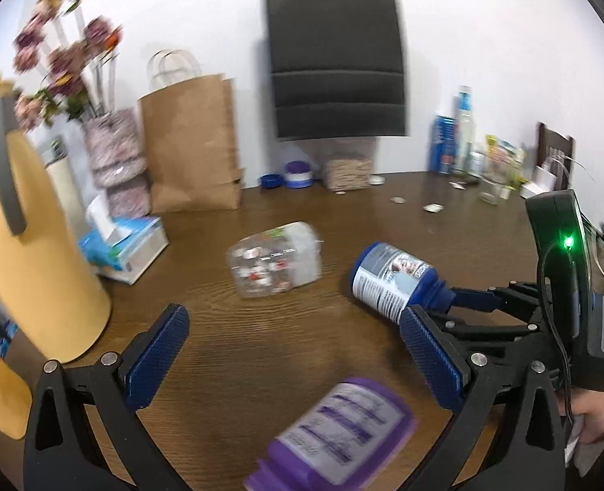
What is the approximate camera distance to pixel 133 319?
0.234 metres

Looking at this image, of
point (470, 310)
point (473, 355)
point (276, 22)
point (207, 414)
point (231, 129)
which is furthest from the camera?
point (231, 129)

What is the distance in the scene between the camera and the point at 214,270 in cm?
30.9

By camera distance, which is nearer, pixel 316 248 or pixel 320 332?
pixel 320 332

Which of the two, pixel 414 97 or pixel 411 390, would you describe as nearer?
pixel 411 390

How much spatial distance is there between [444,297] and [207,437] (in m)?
0.229

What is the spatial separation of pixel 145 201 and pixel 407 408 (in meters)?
0.552

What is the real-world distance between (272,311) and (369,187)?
0.373m

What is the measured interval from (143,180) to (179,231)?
6.52 inches

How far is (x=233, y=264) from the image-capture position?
23.8 cm

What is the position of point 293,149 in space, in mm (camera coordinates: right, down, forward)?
(-19, -214, 527)

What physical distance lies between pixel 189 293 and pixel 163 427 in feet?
0.536

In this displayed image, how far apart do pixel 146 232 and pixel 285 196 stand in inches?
10.98

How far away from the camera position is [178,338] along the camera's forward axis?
92 mm

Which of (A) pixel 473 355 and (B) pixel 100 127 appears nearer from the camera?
(A) pixel 473 355

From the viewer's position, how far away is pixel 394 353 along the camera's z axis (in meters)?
0.202

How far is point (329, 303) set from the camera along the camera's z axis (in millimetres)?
259

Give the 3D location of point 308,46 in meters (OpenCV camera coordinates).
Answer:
(0.015, -0.324, 0.313)

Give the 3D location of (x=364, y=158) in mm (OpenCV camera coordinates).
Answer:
(129, -175, 477)

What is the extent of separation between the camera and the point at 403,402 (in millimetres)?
160

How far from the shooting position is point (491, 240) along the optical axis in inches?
13.11

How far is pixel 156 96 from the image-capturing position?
1.187 ft

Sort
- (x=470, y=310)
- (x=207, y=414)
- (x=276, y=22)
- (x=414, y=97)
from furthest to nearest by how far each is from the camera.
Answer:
(x=414, y=97), (x=276, y=22), (x=470, y=310), (x=207, y=414)
